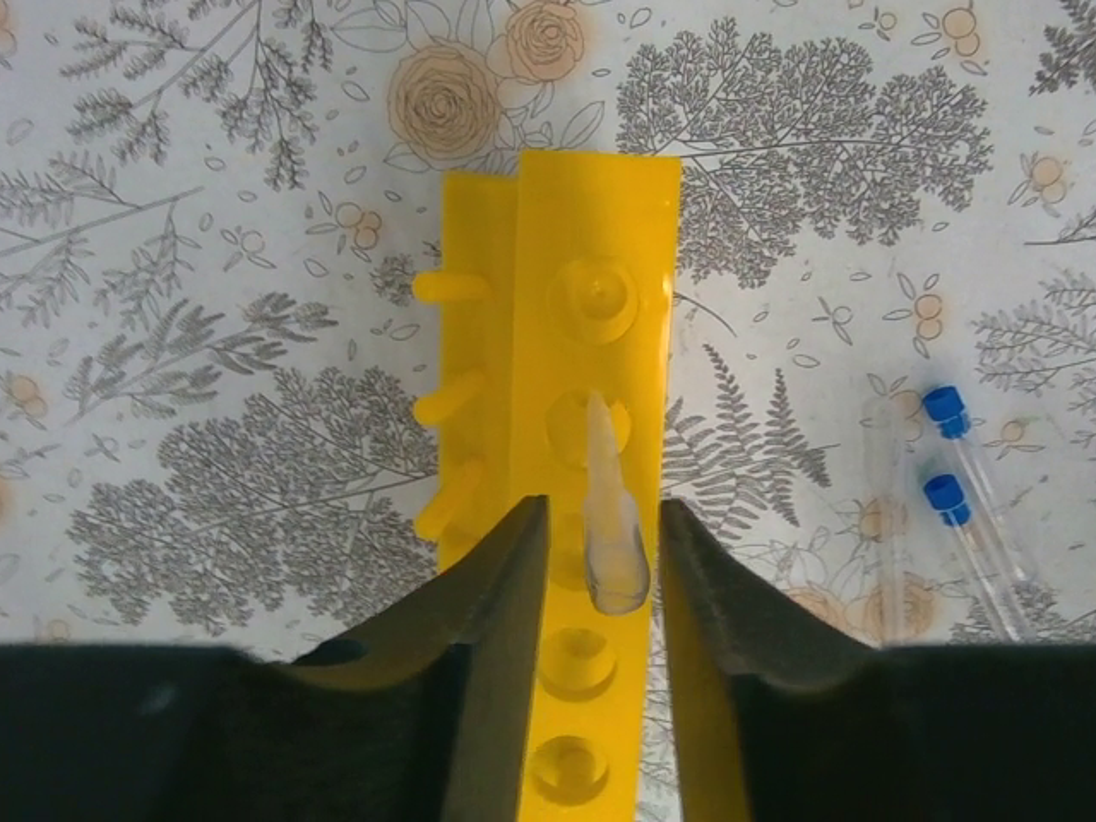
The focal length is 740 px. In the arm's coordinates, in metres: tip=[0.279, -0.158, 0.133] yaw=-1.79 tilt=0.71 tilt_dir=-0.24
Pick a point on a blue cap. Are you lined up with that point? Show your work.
Blue cap: at (941, 401)
Spot straight below the gripper: (604, 481)
Offset right in the image: about 0.121 m
Offset up in the image: about 0.006 m
Image right, in the arm's axes = (cos(yaw), sin(yaw)) = (cos(-1.79), sin(-1.79)) = (-0.217, -0.976)
Image up, in the arm's axes = (-sin(yaw), cos(yaw)) = (0.976, -0.217)
Move = offset right * image right + offset up * image up = 0.121 * (-0.217, -0.976) + 0.006 * (0.976, -0.217) = (-0.020, -0.119) m
Goal = tip + move = (0.279, -0.158) + (-0.020, -0.119) = (0.259, -0.277) m
Distance to move = sqrt((-0.020)^2 + (-0.119)^2) = 0.121 m
Lined up (within 0.02 m)? 0.121 >= 0.02, so no
